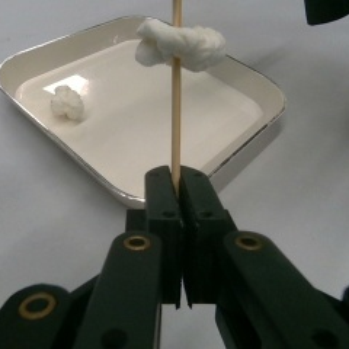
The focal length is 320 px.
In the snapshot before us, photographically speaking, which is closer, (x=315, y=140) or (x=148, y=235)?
(x=148, y=235)

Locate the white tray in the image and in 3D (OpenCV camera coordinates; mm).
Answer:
[259,93], at (60, -58, 235)

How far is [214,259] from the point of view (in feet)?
0.246

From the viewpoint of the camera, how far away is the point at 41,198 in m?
0.151

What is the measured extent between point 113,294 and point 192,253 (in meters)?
0.028

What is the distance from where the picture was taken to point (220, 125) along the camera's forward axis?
214 mm

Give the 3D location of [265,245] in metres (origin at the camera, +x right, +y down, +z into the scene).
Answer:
(0.019, 0.015, 0.069)

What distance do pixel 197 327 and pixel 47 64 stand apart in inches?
7.46

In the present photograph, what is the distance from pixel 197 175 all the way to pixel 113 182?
7.8cm

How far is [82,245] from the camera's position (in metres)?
0.141

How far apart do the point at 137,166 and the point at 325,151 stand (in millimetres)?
129

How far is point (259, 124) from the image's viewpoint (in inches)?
8.71

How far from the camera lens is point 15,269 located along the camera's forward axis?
0.416ft

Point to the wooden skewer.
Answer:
[176, 87]

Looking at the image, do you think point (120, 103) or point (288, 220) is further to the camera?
point (120, 103)

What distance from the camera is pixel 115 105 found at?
0.206 meters

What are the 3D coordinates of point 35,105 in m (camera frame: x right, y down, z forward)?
(-0.088, -0.044, 0.191)

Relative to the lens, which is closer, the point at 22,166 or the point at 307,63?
the point at 22,166

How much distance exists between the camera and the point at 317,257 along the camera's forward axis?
16.4cm
